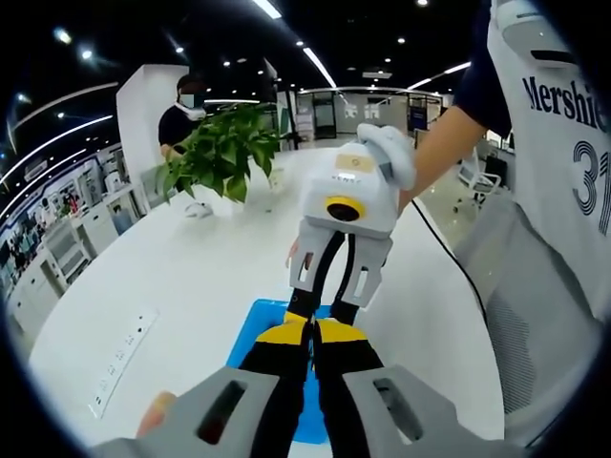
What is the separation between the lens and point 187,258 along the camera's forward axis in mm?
437

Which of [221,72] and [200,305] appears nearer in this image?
[200,305]

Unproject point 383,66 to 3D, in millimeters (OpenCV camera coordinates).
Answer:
(1894, -4154, 3605)

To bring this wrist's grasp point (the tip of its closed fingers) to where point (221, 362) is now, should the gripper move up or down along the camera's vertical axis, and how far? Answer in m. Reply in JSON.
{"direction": "down", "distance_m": 0.127}

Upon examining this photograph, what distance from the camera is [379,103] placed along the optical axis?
5017 mm

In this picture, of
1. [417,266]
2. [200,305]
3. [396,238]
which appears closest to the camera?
[200,305]

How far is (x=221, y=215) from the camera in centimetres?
62.8

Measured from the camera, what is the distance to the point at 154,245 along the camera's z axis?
1.663 feet

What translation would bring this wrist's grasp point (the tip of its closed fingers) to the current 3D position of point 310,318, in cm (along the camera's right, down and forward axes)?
(-0.2, 1.7, 4.3)

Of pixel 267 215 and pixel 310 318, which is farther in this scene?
pixel 267 215

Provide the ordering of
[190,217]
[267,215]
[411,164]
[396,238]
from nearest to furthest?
[411,164] < [396,238] < [267,215] < [190,217]

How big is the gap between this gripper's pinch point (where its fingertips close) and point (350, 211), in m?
0.076

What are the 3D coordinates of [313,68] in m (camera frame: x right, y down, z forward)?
(0.118, -4.076, 3.892)

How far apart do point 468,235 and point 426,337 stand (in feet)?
0.819

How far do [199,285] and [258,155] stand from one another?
0.364 metres

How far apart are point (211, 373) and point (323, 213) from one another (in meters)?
0.259

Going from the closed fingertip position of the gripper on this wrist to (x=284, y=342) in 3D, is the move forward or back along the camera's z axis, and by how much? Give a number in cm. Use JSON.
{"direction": "back", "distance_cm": 3.1}

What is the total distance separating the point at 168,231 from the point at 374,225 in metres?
0.691

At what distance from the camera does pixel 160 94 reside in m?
1.923

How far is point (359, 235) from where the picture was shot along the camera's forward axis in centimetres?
17.0

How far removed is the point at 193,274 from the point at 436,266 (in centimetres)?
51.0

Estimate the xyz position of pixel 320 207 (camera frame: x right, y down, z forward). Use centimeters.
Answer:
(0.8, -1.6, 14.5)

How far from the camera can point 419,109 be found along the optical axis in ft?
15.031

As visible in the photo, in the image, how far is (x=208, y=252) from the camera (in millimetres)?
454

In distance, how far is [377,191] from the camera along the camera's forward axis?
0.387 feet

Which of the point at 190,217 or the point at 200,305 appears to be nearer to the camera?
the point at 200,305

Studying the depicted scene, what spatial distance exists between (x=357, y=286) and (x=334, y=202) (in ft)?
0.245
